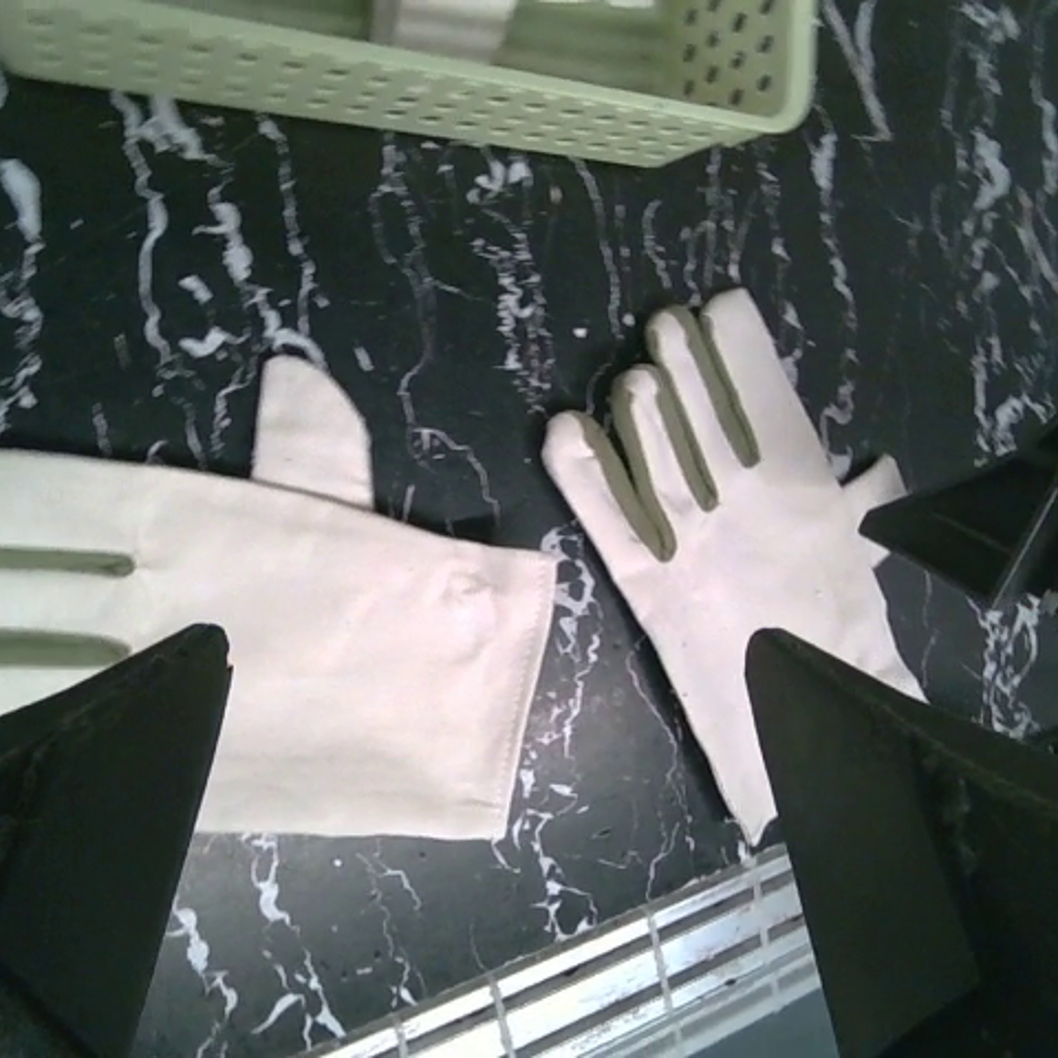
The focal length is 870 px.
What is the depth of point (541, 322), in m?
0.386
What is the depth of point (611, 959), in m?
0.437
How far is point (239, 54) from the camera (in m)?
0.269
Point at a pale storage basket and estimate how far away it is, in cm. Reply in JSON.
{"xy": [719, 71], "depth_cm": 36.0}
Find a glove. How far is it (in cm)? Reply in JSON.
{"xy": [719, 523], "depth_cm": 42.7}
